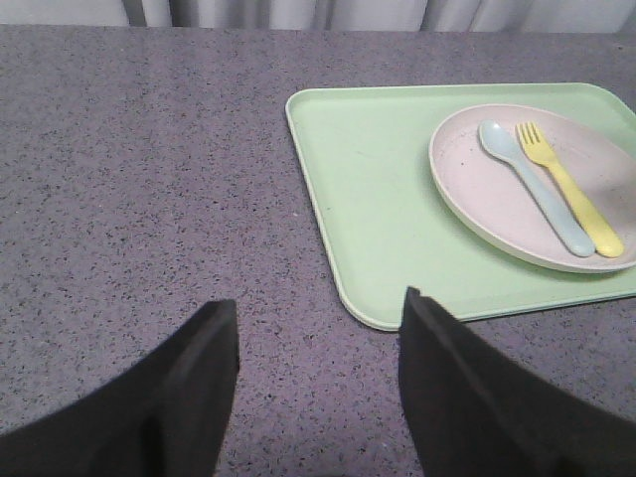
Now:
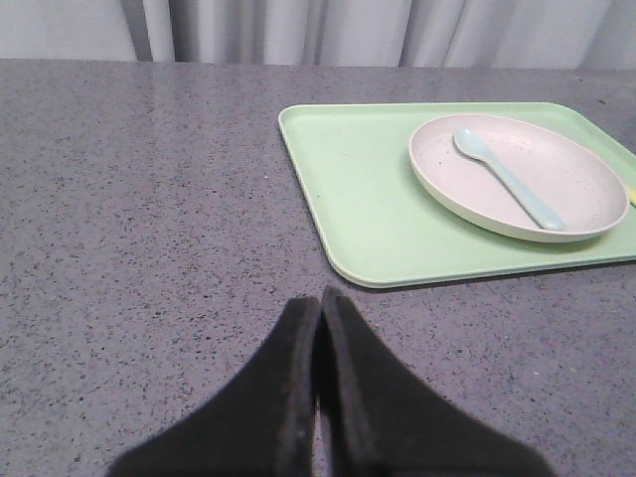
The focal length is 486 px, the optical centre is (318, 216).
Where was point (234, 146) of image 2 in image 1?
[236, 141]
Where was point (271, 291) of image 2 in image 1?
[276, 332]
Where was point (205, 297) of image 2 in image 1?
hidden
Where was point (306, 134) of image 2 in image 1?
[316, 125]
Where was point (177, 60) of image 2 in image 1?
[173, 24]
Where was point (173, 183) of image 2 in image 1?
[170, 191]
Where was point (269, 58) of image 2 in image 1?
[276, 21]
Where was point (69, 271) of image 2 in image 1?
[57, 309]
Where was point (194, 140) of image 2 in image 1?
[193, 134]
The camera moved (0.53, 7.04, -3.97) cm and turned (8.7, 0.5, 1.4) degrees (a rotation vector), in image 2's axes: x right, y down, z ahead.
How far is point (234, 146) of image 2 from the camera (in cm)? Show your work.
In image 1: (236, 141)
Lens distortion: small
Corrected for the turn = (236, 141) rotated by (-8.7, -0.5, -1.4) degrees = (232, 217)
Disparity in y = 217 − 146 = 71 px
Pixels from centre = 217 − 216 = 1 px
Depth = (focal length × move down − pixels from centre × move ahead) / disparity = (486 × 7.04 − 1 × (-3.97)) / 71 = (3421.44 − (-3.97)) / 71 = 3425.41 / 71 = 48.2 cm
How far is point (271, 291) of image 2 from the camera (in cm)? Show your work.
In image 1: (276, 332)
Lens distortion: small
Corrected for the turn = (276, 332) rotated by (-8.7, -0.5, -1.4) degrees = (273, 415)
Disparity in y = 415 − 291 = 124 px
Pixels from centre = 415 − 216 = 199 px
Depth = (focal length × move down − pixels from centre × move ahead) / disparity = (486 × 7.04 − 199 × (-3.97)) / 124 = (3421.44 − (-790.03)) / 124 = 4211.47 / 124 = 34.0 cm
